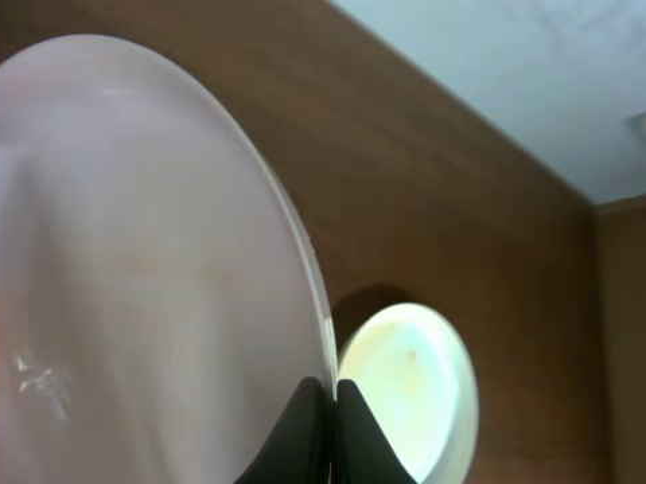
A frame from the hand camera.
Prompt: Measure how far point (148, 283) and point (502, 175) are from each other. Answer in millimeters. A rough figure will do. Leave out the unit.
Response: 565

Prompt: Measure how far point (182, 273) and point (100, 338) are from each other. Answer in millimeters. A rough figure will do. Leave out the unit.
Response: 48

Prompt: Measure how far point (338, 222) and point (190, 323) are from each other. Answer in millimeters. A rough figure will do. Leave out the unit.
Response: 274

Prompt: Give the depth of point (190, 323) relative to the camera. Answer in millimeters. A rough figure will do. Leave out the unit.
Response: 133

Prompt: What's the camera-distance offset of point (338, 222) beyond point (148, 283) in millimeters? A rough figure will do. Leave out the unit.
Response: 262

Prompt: what is distance of point (502, 175) to the camera
Answer in millimeters. A rough figure will do. Leave out the unit.
Response: 601

Prompt: camera to point (343, 276) distance pls
Answer in millimeters. A rough figure will do. Leave out the unit.
Response: 388

